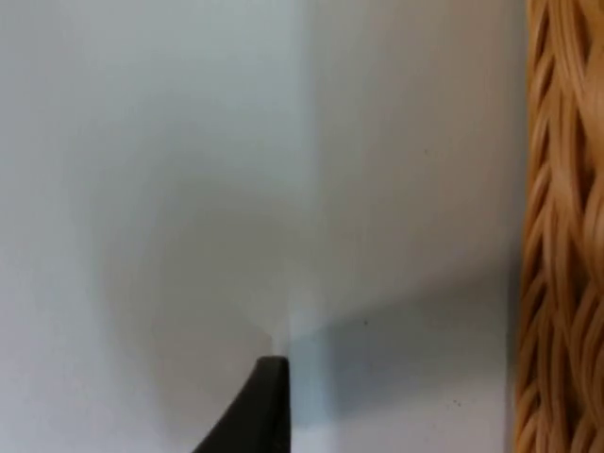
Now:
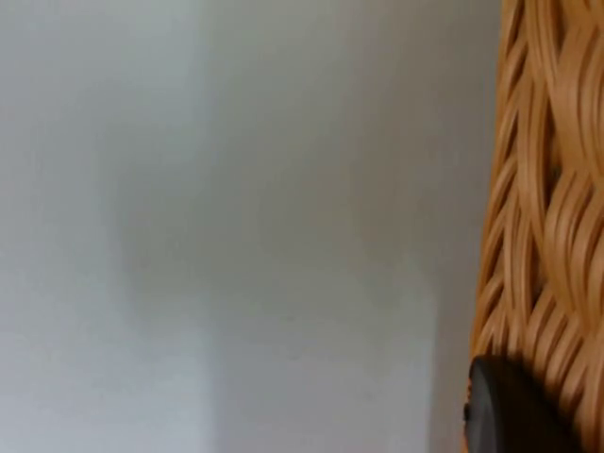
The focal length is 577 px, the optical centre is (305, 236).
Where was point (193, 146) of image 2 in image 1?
[261, 123]
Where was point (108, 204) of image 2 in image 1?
[166, 196]
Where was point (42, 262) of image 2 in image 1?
[96, 267]
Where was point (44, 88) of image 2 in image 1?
[86, 61]
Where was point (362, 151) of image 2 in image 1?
[457, 117]
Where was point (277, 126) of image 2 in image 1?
[357, 93]
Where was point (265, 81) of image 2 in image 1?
[342, 39]
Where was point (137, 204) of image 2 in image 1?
[199, 194]
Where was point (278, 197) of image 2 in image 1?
[360, 178]
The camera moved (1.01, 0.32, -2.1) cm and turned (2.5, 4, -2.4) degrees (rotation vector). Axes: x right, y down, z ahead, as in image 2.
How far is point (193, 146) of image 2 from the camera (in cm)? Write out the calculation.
Match in image 1: (261, 123)
Lens distortion: small
Corrected for the turn = (261, 123) rotated by (-2.5, -4, 2.4) degrees = (225, 146)
Disparity in x = 225 - 193 = 32 px
Pixels from centre = 225 - 305 = -80 px
Depth = (focal length · move right - pixels from centre · move ahead) / disparity = (577 · 1.01 - (-80) · (-2.1)) / 32 = (582.77 - 168) / 32 = 414.77 / 32 = 13.0 cm
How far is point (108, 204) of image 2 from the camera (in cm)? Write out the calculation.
Match in image 1: (166, 196)
Lens distortion: small
Corrected for the turn = (166, 196) rotated by (-2.5, -4, 2.4) degrees = (124, 214)
Disparity in x = 124 - 108 = 16 px
Pixels from centre = 124 - 305 = -181 px
Depth = (focal length · move right - pixels from centre · move ahead) / disparity = (577 · 1.01 - (-181) · (-2.1)) / 16 = (582.77 - 380.1) / 16 = 202.67 / 16 = 12.7 cm
